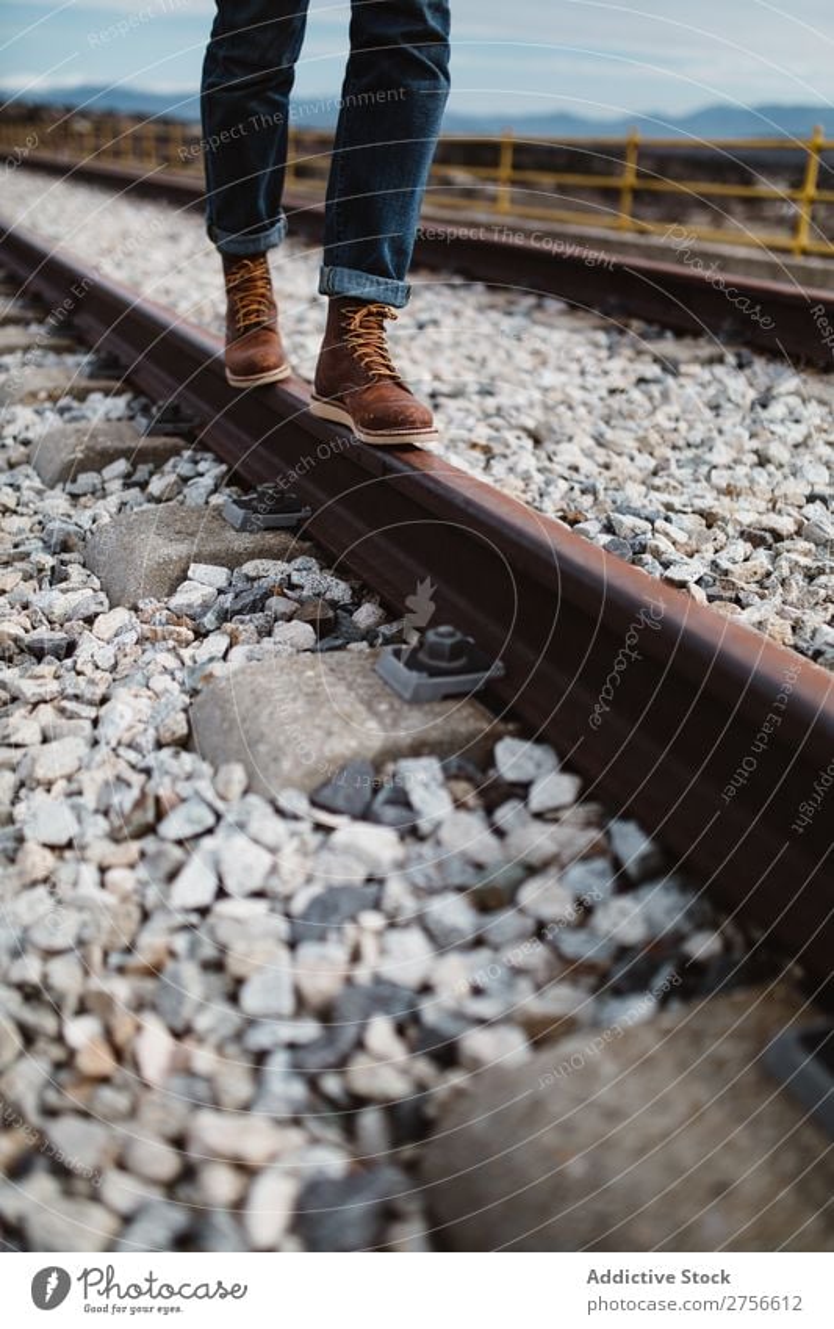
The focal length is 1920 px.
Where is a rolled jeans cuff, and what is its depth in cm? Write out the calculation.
Position in the image: (363, 287)
Endpoints: (319, 277), (409, 295)
Size in pixels = √((409 - 319)² + (295 - 277)²) = 92 px
True size ≈ 12.5 cm
Distance = focal length × true size / size in pixels = 1920 × 12.5 / 92 = 260.9 cm
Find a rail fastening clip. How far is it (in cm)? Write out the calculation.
Position in the image: (437, 666)
Endpoints: (377, 670), (501, 662)
Size in pixels = √((501 - 377)² + (670 - 662)²) = 124 px
True size ≈ 13.6 cm
Distance = focal length × true size / size in pixels = 1920 × 13.6 / 124 = 210.6 cm
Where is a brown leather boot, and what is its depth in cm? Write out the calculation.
Position in the image: (366, 379)
Endpoints: (330, 301), (396, 445)
Size in pixels = √((396 - 330)² + (445 - 301)²) = 158 px
True size ≈ 21.4 cm
Distance = focal length × true size / size in pixels = 1920 × 21.4 / 158 = 260.1 cm
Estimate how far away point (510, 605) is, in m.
2.177
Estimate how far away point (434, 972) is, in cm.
177.8
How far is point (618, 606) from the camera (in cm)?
202.2
